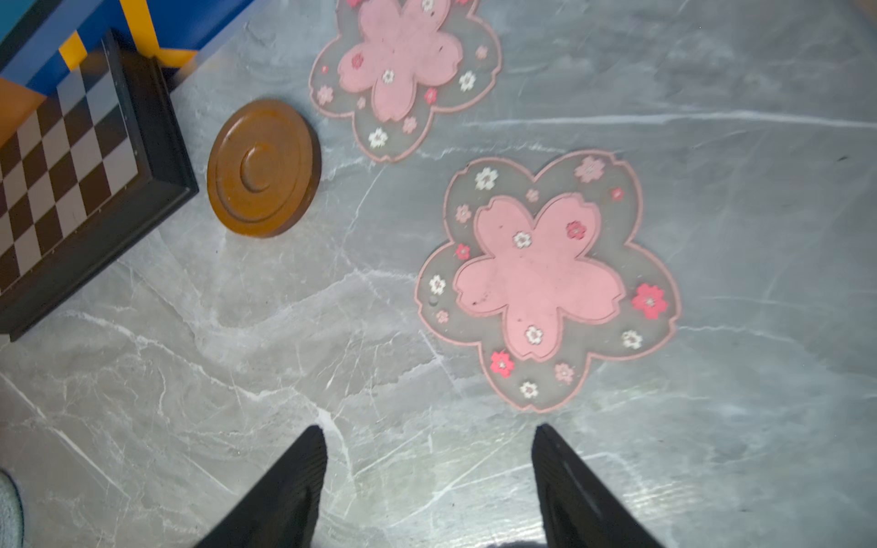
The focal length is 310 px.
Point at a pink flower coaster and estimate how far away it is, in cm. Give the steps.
Pixel: (540, 286)
Edge pixels: (422, 318), (633, 242)
Size in pixels = √((633 − 422)² + (318 − 242)²) = 224 px
Physical size ≈ 13.9 cm
Distance from the camera = focal length × physical size / size in pixels = 310 × 13.9 / 224 = 19.2 cm
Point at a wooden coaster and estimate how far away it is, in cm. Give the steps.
Pixel: (263, 166)
Edge pixels: (242, 234), (285, 104)
Size in pixels = √((285 − 242)² + (234 − 104)²) = 137 px
Physical size ≈ 10.6 cm
Distance from the camera = focal length × physical size / size in pixels = 310 × 10.6 / 137 = 24.0 cm
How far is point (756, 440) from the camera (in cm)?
16.0
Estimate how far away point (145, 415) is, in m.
0.288
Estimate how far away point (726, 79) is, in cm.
17.4
